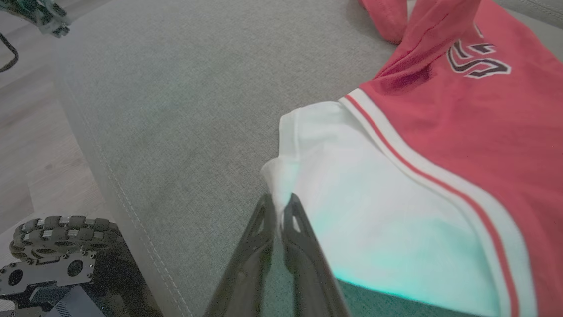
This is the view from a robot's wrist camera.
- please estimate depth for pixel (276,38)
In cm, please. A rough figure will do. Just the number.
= 28
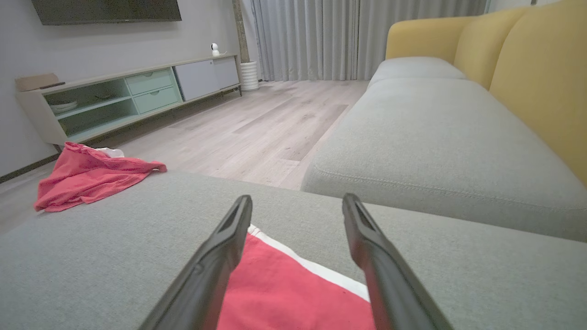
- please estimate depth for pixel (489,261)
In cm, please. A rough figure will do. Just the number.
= 24
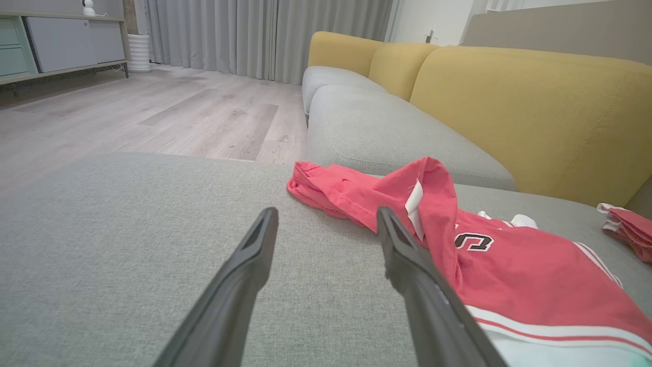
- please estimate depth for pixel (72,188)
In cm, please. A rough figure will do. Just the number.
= 29
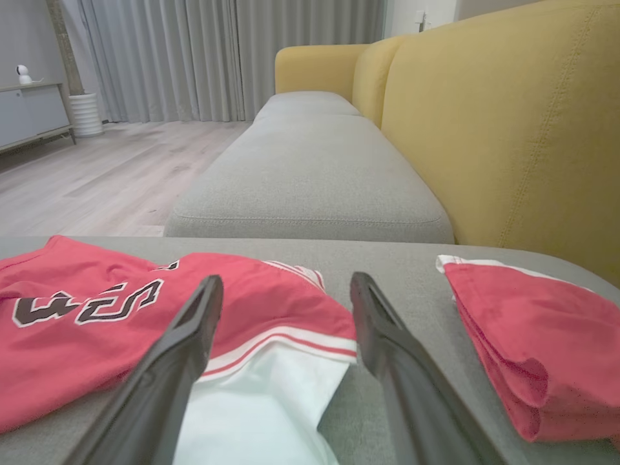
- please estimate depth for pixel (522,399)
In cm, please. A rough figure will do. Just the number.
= 18
